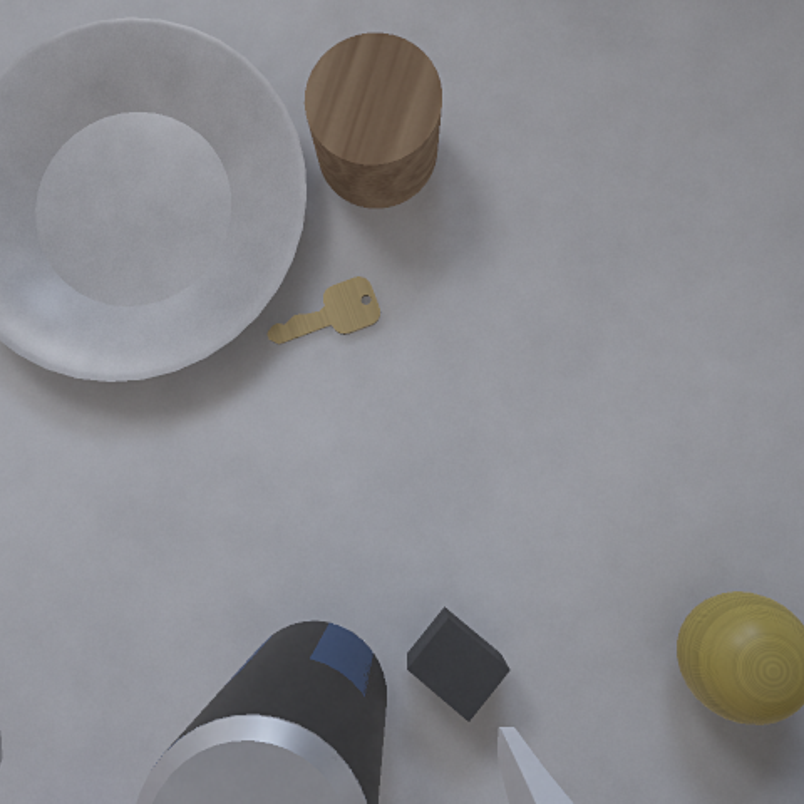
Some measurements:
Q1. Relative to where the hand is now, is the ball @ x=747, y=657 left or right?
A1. right

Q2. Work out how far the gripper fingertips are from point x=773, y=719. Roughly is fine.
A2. 19 cm

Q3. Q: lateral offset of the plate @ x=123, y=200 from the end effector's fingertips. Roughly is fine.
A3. left 7 cm

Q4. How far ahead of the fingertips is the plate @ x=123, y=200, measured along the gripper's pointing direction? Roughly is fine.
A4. 18 cm

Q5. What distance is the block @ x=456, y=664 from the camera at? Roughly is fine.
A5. 28 cm

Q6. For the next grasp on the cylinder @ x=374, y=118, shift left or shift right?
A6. right

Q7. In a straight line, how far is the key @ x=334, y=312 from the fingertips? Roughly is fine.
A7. 19 cm

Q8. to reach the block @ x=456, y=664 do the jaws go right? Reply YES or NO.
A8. YES

